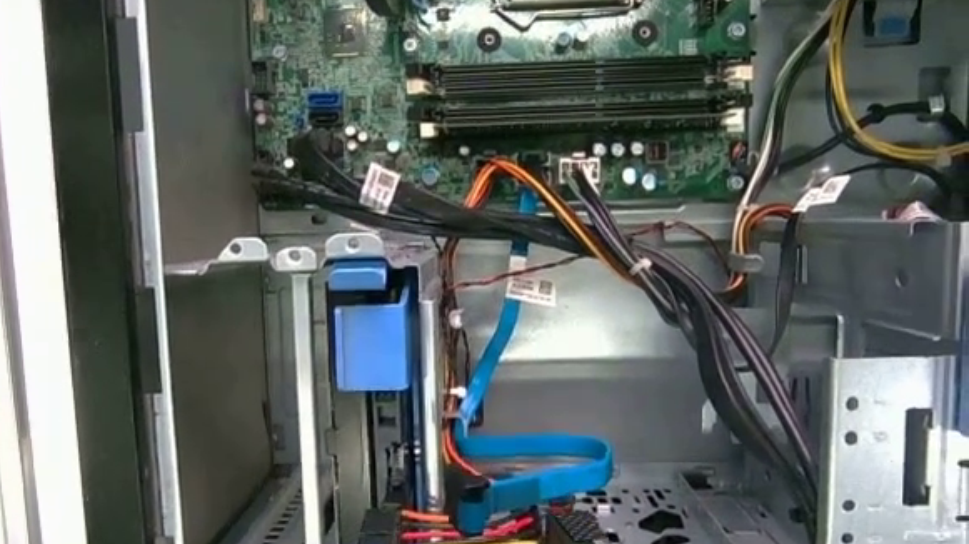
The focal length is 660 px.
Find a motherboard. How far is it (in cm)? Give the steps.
Position in the image: (452, 20)
Opposite edges: (252, 38), (749, 38)
Span in pixels = 749 − 252 = 497 px
Real span ≈ 24.5 cm
Depth = focal length × real span / span in pixels = 660 × 24.5 / 497 = 32.5 cm
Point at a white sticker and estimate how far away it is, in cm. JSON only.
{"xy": [529, 291], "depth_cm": 29.8}
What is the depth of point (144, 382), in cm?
19.6
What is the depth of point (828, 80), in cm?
29.7
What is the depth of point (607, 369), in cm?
35.7
